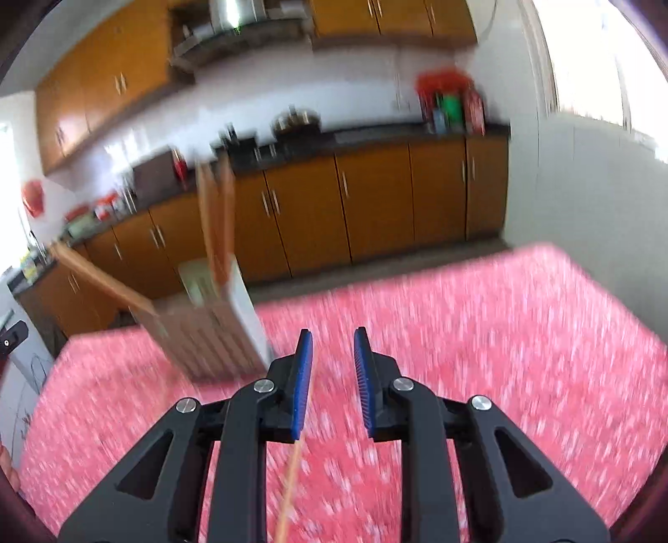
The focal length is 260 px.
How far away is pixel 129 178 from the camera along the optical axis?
1.53 meters

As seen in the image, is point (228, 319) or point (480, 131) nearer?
point (228, 319)

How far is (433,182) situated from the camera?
1.39m

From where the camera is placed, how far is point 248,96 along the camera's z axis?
1.48 meters

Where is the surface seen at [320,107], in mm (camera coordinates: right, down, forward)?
(-94, -1186, 1599)

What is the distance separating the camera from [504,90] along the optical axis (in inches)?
43.01

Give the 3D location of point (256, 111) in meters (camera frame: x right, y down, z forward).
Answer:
(-0.557, -1.160, 1.552)

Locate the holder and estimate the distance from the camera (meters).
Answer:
(209,334), 0.252 meters

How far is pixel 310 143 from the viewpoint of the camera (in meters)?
1.44

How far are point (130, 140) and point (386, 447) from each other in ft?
8.22

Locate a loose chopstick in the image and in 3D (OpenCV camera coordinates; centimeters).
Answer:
(292, 480), at (-4.0, 20.2, 18.6)

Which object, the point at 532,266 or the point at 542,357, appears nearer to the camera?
the point at 542,357

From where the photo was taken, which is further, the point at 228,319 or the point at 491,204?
the point at 491,204

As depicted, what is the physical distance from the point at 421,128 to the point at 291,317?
5.797 feet

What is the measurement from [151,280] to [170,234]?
42.1 cm

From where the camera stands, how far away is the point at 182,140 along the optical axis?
155.6 cm

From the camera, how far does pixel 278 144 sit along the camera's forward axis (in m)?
1.47

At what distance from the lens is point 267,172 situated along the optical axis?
127.4 cm

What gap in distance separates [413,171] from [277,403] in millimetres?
1497
